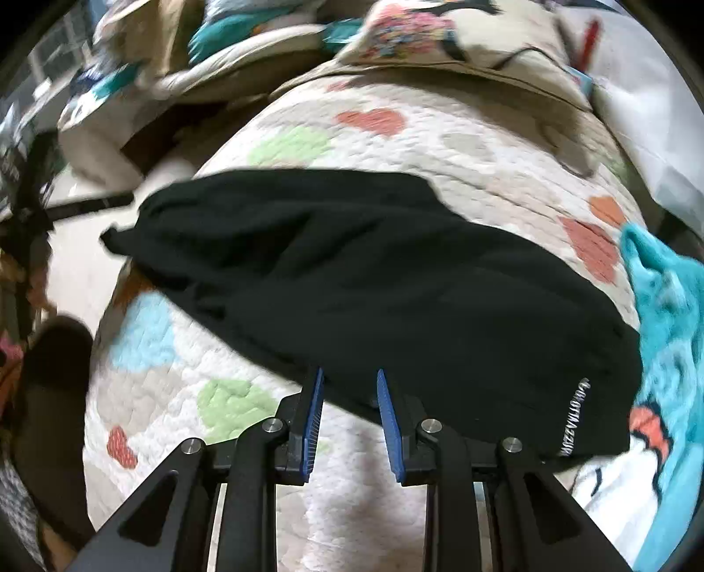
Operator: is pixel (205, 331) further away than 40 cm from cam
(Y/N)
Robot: N.
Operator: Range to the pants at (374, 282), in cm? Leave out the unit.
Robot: 18.9
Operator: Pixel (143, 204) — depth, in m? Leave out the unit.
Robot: 0.234
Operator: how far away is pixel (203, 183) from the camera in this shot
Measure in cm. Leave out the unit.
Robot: 23.7
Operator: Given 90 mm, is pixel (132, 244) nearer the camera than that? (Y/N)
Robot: N.
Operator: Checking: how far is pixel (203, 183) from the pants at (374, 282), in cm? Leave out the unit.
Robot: 21.1
